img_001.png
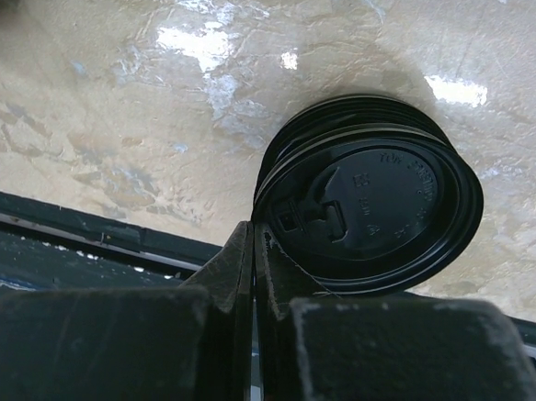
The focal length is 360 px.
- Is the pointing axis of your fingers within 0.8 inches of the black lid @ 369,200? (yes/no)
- no
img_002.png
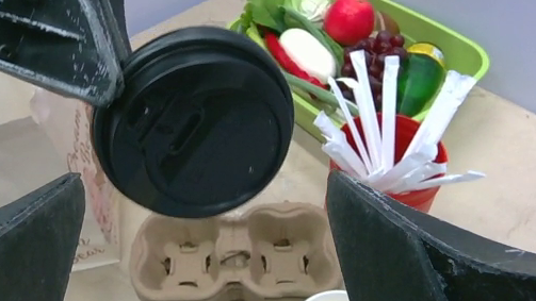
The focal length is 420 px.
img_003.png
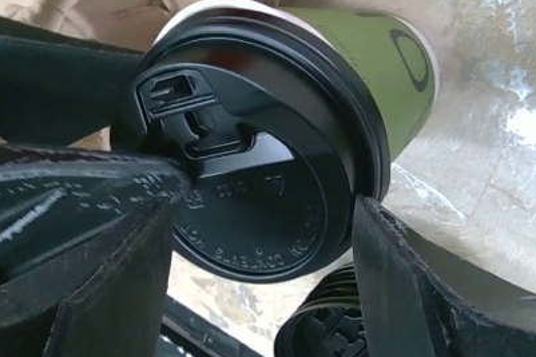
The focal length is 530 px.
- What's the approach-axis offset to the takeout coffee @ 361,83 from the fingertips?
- ~1 inch
